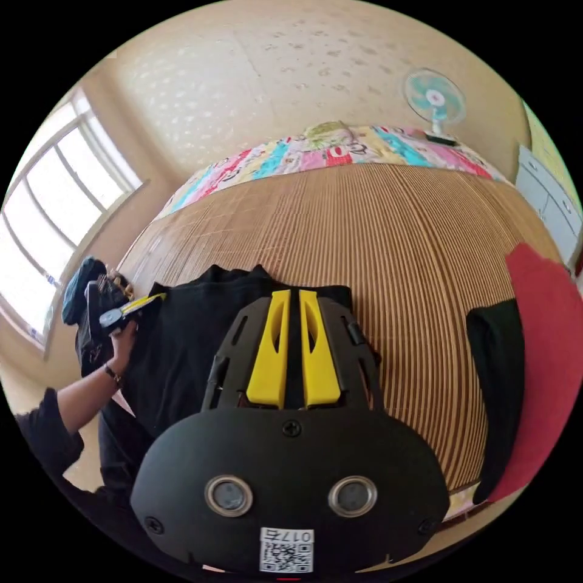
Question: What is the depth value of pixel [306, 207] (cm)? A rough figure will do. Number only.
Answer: 45

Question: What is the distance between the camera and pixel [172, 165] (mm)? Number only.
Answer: 1291

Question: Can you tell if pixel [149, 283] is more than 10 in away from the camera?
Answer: Yes

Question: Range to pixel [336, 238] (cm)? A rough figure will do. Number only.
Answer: 35

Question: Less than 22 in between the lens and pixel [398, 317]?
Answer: Yes

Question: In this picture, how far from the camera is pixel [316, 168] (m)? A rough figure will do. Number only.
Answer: 0.58

